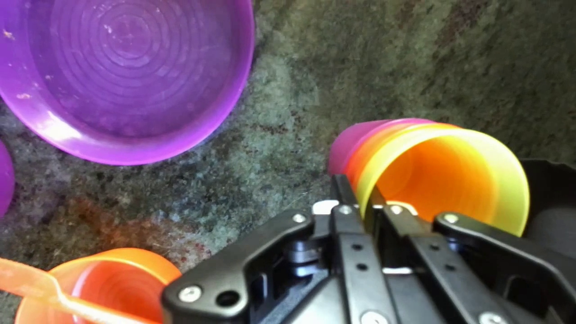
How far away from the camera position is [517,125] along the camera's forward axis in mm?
266

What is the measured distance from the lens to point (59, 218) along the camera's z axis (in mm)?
262

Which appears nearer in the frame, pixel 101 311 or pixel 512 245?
pixel 512 245

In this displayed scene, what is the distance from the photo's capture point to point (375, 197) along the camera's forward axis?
14.3 cm

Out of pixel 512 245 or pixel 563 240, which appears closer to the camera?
pixel 512 245

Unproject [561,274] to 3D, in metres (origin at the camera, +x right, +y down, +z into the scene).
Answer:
(0.075, 0.031, 0.092)

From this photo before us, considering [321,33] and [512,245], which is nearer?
[512,245]

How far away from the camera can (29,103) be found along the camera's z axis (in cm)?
23.7

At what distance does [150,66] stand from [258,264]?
0.665 feet

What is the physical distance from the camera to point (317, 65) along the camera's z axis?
0.25 metres

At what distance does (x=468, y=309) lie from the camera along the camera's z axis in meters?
0.07

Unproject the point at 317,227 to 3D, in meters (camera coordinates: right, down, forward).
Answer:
(0.010, 0.025, 0.125)

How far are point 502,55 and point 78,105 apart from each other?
12.90 inches

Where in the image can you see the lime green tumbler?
[506,185]

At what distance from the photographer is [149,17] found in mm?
241

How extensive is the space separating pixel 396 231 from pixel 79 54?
253mm

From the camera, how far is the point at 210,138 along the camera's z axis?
258 mm

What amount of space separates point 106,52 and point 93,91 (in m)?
0.03
